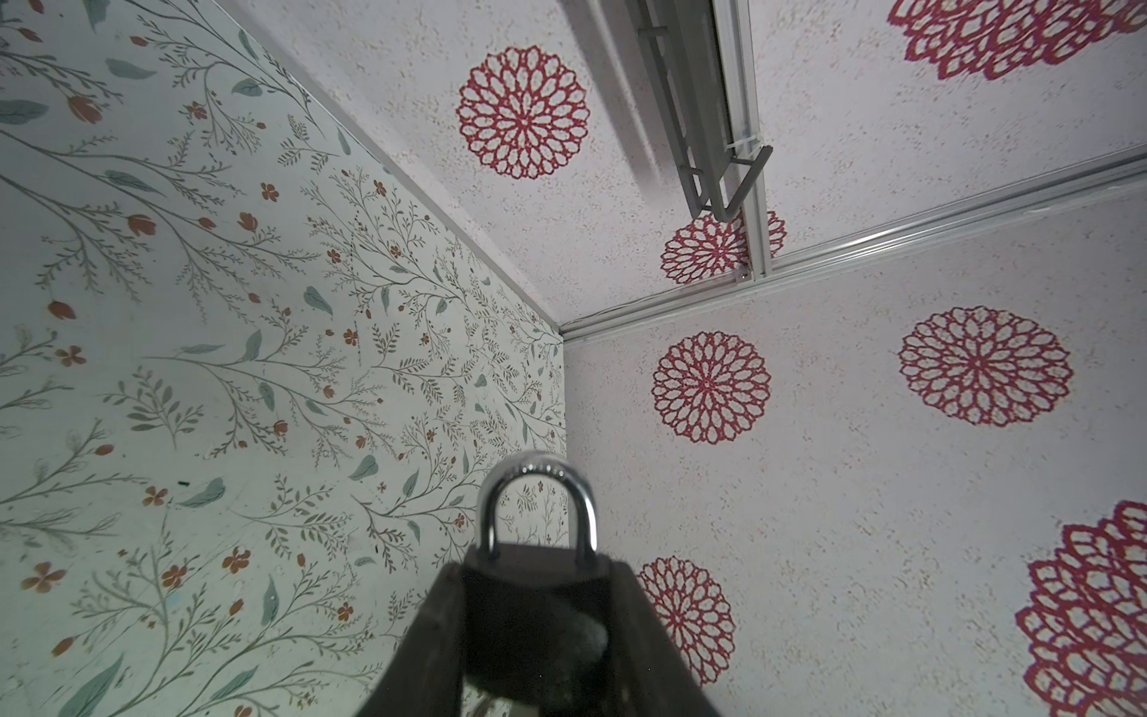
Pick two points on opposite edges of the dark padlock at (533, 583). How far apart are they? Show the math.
Real size ≈ 3.1 cm
Endpoints: (463, 583), (609, 583)
Apparent size = 609 - 463 = 146 px
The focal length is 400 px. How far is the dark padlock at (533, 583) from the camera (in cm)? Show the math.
Distance from the camera = focal length · real size / apparent size = 400 · 3.1 / 146 = 8.5 cm
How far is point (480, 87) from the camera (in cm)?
49.0
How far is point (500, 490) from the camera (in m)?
0.096
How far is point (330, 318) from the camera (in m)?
0.400
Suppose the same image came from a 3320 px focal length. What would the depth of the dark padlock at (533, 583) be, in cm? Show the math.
Distance from the camera = focal length · real size / apparent size = 3320 · 3.1 / 146 = 70.5 cm
